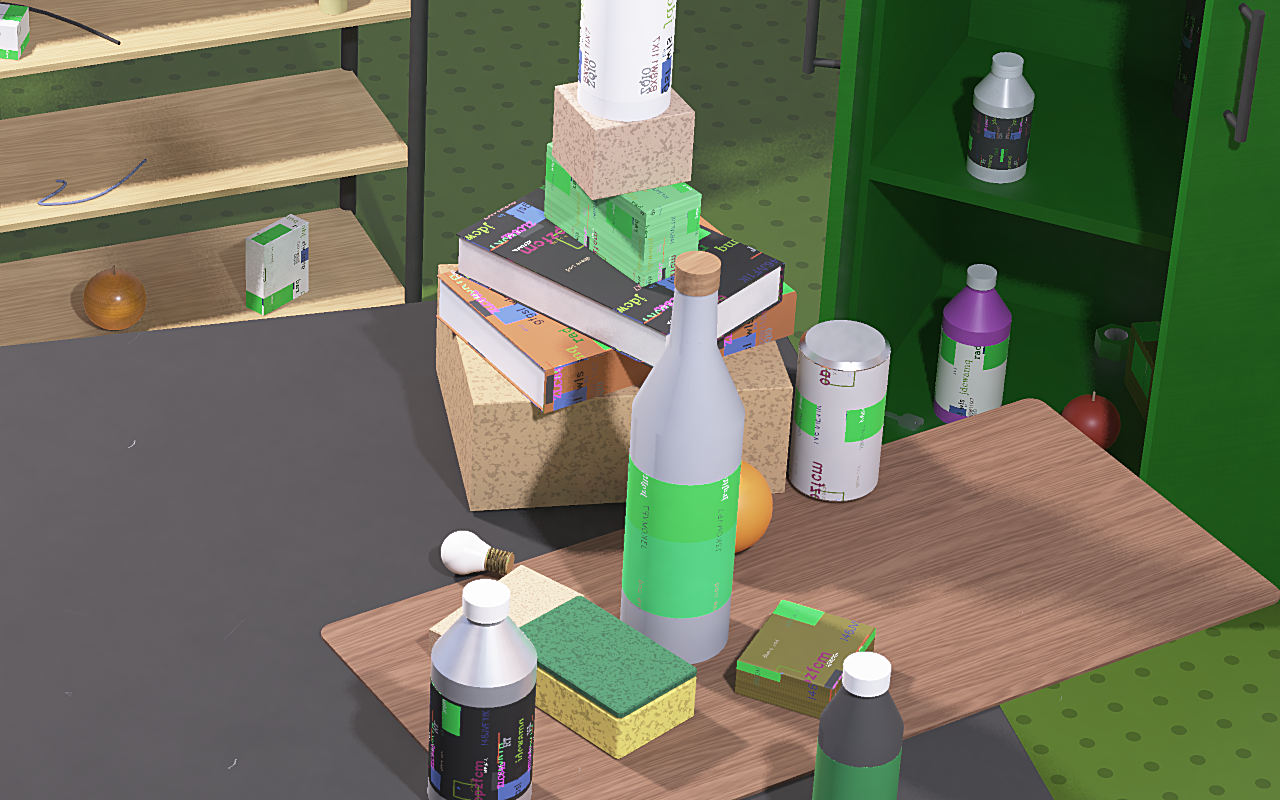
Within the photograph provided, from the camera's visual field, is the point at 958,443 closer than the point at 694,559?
No

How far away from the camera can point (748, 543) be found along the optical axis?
9.475ft

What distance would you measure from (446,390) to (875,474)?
0.330 meters

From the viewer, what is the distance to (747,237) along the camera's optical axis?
4.488m

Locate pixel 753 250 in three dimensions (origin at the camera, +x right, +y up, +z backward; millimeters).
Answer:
(83, 109, -2951)

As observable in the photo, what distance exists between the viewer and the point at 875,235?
13.369 ft

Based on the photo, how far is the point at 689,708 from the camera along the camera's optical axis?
2738 millimetres

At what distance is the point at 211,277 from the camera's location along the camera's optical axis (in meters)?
4.348

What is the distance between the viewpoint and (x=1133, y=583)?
290.4 centimetres

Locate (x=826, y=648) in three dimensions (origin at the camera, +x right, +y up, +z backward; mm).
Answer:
(127, -170, -2772)

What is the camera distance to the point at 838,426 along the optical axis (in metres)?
2.930

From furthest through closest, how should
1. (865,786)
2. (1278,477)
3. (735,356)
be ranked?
(1278,477), (735,356), (865,786)

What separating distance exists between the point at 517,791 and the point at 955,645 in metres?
0.366

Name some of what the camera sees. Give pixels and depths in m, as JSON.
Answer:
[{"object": "box", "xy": [622, 146], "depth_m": 2.862}, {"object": "can", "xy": [839, 411], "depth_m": 2.923}]

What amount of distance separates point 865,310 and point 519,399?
1.258 metres

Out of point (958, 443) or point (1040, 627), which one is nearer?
point (1040, 627)

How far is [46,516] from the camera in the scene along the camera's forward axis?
291.3 centimetres

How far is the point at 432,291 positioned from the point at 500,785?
1779 mm
